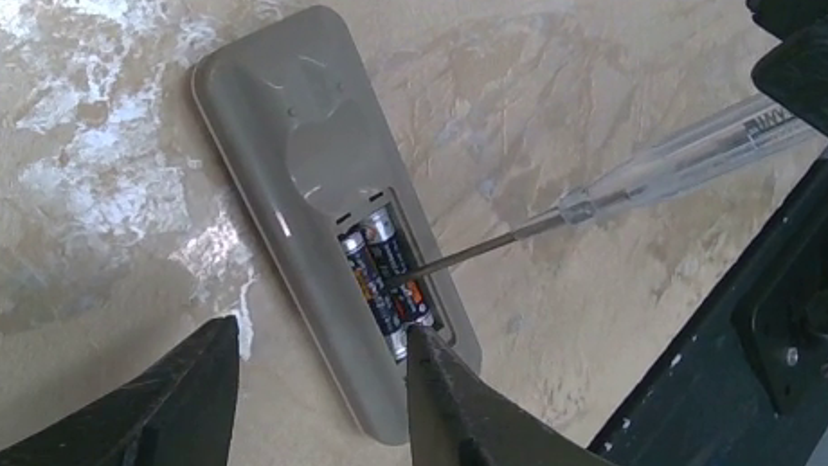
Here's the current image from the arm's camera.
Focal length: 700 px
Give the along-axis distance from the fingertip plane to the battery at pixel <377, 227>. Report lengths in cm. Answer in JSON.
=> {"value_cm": 5.5}
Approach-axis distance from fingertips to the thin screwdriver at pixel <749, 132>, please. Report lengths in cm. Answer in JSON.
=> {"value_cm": 2.5}
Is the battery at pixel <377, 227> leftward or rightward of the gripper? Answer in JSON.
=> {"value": "right"}
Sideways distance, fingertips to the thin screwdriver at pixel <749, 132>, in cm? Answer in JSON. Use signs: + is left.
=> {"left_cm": -8.6}
